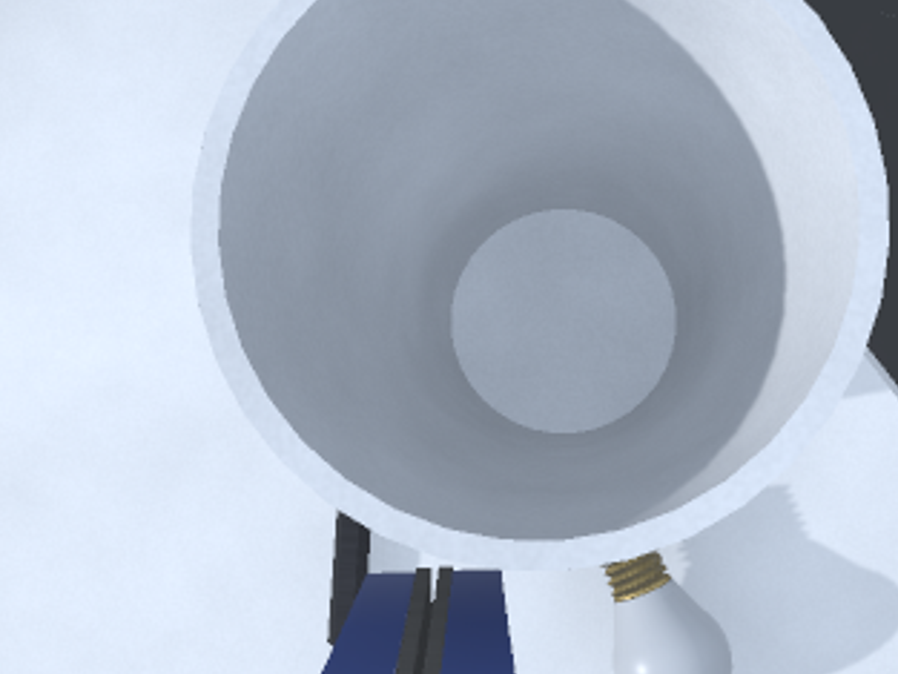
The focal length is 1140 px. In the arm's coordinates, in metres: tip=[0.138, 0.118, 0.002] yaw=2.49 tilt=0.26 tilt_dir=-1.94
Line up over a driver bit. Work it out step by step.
Driver bit: pixel (348, 569)
Spot straight below the gripper: (489, 541)
Error right in the picture ≈ -0.028 m
Error up in the picture ≈ -0.003 m
Picture right, in the arm's axes = (cos(yaw), sin(yaw)) = (cos(2.49), sin(2.49)) = (-0.795, 0.606)
Picture up, in the arm's axes = (-sin(yaw), cos(yaw)) = (-0.606, -0.795)
Move = error right × picture right + error up × picture up = -0.028 × (-0.795, 0.606) + (-0.003) × (-0.606, -0.795) = (0.024, -0.015) m
New position = tip + move = (0.138, 0.118) + (0.024, -0.015) = (0.162, 0.103) m
Distance to move = √(0.024² + (-0.015)²) = 0.028 m
Lined up to begin with (within 0.02 m)? 0.028 ≥ 0.02, so no
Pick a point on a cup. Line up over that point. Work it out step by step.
Cup: pixel (540, 228)
Spot straight below the gripper: (489, 541)
Error right in the picture ≈ 0.012 m
Error up in the picture ≈ 0.062 m
Picture right, in the arm's axes = (cos(yaw), sin(yaw)) = (cos(2.49), sin(2.49)) = (-0.795, 0.606)
Picture up, in the arm's axes = (-sin(yaw), cos(yaw)) = (-0.606, -0.795)
Move = error right × picture right + error up × picture up = 0.012 × (-0.795, 0.606) + 0.062 × (-0.606, -0.795) = (-0.047, -0.042) m
New position = tip + move = (0.138, 0.118) + (-0.047, -0.042) = (0.091, 0.076) m
Distance to move = √((-0.047)² + (-0.042)²) = 0.063 m
Lined up to begin with (within 0.02 m)? 0.063 ≥ 0.02, so no
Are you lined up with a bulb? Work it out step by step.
Bulb: pixel (664, 643)
Spot straight below the gripper: (489, 541)
Error right in the picture ≈ 0.032 m
Error up in the picture ≈ -0.017 m
Picture right, in the arm's axes = (cos(yaw), sin(yaw)) = (cos(2.49), sin(2.49)) = (-0.795, 0.606)
Picture up, in the arm's axes = (-sin(yaw), cos(yaw)) = (-0.606, -0.795)
Move = error right × picture right + error up × picture up = 0.032 × (-0.795, 0.606) + (-0.017) × (-0.606, -0.795) = (-0.015, 0.033) m
New position = tip + move = (0.138, 0.118) + (-0.015, 0.033) = (0.123, 0.151) m
Distance to move = √((-0.015)² + 0.033²) = 0.036 m
Lined up (within 0.02 m)? 0.036 ≥ 0.02, so no
